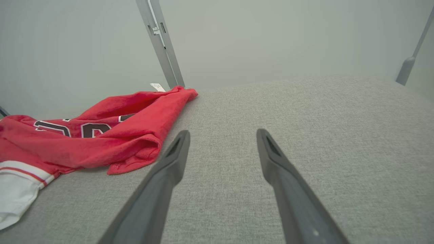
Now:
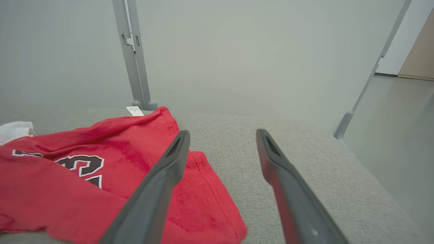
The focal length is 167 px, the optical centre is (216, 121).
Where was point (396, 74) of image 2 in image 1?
out of view
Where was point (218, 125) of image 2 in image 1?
[260, 91]
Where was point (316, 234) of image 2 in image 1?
on the gripper
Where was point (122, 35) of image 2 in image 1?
[148, 26]
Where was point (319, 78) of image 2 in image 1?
[367, 24]
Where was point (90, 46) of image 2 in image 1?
[122, 44]
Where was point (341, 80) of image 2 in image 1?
[395, 21]
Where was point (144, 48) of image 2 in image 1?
[170, 35]
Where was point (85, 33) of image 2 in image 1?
[116, 33]
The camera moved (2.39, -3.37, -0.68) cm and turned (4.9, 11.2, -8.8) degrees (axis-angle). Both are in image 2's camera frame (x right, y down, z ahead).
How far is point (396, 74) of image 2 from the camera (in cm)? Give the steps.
Match in image 1: out of view, so can't triangulate
Depth ≈ 278.6 cm
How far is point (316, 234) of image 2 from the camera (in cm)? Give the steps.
Match in image 1: it moves with the camera, so can't triangulate
Depth ≈ 5.2 cm
